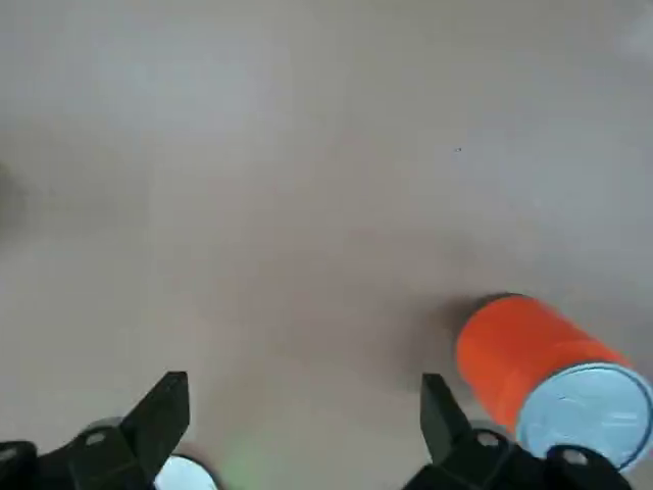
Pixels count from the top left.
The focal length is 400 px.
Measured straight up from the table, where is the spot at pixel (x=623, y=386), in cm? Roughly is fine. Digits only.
21
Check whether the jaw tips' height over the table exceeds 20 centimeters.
Yes.
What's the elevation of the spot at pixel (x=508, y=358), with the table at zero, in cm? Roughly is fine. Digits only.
14
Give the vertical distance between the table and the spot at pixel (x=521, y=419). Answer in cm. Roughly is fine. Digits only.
21
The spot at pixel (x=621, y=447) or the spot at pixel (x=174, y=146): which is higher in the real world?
spot at pixel (x=621, y=447)
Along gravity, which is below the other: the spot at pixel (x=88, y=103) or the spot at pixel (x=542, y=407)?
spot at pixel (x=88, y=103)
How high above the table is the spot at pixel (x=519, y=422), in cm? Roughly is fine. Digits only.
21
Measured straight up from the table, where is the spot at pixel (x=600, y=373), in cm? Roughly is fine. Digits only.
21
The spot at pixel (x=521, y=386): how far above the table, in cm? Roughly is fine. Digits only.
19
